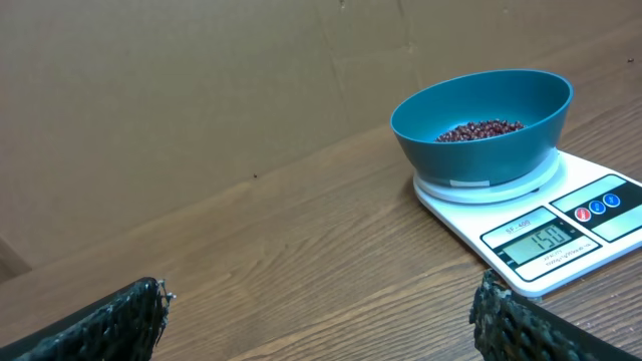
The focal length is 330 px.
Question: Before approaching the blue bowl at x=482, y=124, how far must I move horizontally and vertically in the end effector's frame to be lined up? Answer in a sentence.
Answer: The in-plane displacement from the gripper axis to the blue bowl at x=482, y=124 amounts to 18.9 cm right and 3.6 cm down.

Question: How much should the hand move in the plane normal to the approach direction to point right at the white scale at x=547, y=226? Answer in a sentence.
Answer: To center the white scale at x=547, y=226 on the tool axis, the gripper moves 19.1 cm right and 8.2 cm down.

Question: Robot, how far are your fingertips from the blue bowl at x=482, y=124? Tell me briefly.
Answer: Distance from the fingertips to the blue bowl: 36.0 cm.

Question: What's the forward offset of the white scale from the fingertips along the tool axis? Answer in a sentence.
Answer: The forward offset of the white scale from the gripper's fingertips along the gripper's axis is 16.0 cm.

